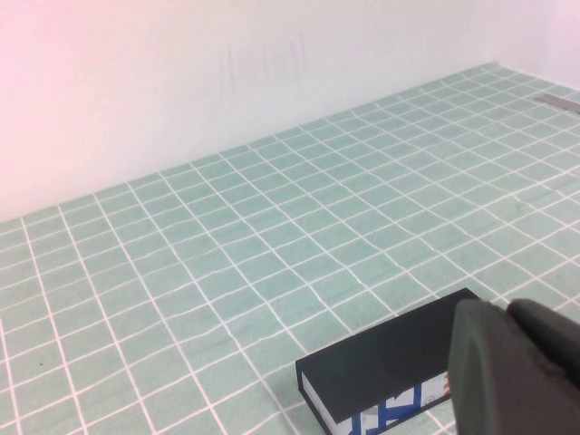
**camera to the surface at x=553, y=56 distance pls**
96.9 cm

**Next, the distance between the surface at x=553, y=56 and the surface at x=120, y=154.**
75.8 cm

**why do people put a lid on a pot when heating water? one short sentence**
The lid traps heat, so the water boils faster.

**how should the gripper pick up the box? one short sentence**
Grip it gently across its narrow sides so it doesn't get crushed.

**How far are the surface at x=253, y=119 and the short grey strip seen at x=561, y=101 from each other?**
44.3 cm

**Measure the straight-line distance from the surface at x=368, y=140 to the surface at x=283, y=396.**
43.3 cm

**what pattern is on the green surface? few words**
A grid of pale lines

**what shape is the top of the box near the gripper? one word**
Rectangular

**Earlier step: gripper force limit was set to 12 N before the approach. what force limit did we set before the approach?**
12 N

